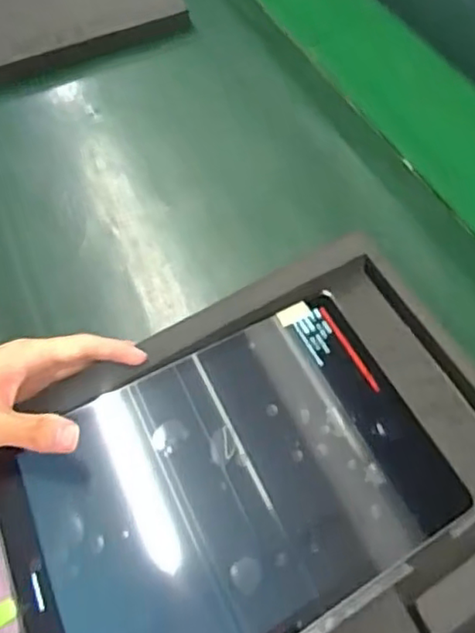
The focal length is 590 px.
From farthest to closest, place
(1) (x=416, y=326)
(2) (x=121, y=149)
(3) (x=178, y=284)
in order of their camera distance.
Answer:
(2) (x=121, y=149) → (3) (x=178, y=284) → (1) (x=416, y=326)

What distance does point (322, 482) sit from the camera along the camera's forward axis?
0.401 meters

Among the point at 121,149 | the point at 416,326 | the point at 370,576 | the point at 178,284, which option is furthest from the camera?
the point at 121,149

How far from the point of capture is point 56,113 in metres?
0.577

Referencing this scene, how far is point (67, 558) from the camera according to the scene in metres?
0.375

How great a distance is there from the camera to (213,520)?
39.1cm

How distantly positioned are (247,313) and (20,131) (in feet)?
1.018

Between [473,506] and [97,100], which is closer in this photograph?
[473,506]

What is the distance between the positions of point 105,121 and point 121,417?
30.8cm

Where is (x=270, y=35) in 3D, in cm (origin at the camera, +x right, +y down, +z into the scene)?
(3.6, -31.3, 60.6)

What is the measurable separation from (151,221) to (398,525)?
294 mm

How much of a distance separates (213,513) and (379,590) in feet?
0.333

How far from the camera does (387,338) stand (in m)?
0.453

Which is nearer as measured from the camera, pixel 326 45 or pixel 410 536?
pixel 410 536

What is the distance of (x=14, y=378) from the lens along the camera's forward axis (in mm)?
381

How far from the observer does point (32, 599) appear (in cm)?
36.6

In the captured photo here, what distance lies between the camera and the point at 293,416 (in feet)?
1.370

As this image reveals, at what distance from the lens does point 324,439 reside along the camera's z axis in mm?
412

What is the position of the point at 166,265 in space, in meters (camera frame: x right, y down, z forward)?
(-0.059, -0.048, 0.502)

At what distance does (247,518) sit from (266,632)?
2.14 inches

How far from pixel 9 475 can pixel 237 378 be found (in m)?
0.149

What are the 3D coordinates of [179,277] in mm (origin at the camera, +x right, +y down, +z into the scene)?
(-48, -37, 498)

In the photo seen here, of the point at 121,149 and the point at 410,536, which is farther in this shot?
the point at 121,149
